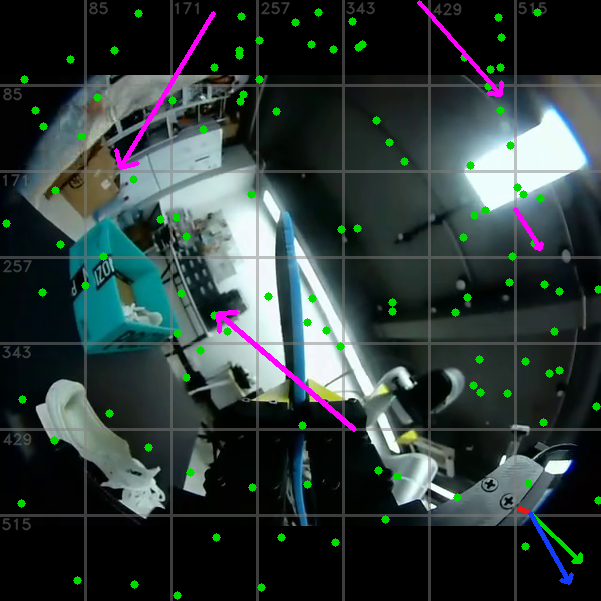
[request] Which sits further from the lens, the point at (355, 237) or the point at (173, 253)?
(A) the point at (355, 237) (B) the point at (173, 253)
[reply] (A)
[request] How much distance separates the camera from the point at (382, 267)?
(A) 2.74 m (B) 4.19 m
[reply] (A)
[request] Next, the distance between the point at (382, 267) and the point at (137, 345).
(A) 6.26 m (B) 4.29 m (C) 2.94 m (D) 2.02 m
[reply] (C)
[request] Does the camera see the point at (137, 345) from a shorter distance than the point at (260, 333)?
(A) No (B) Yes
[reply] (B)
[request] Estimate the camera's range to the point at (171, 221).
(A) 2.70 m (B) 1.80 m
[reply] (A)
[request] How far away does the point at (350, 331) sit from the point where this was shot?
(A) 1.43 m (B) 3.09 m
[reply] (B)
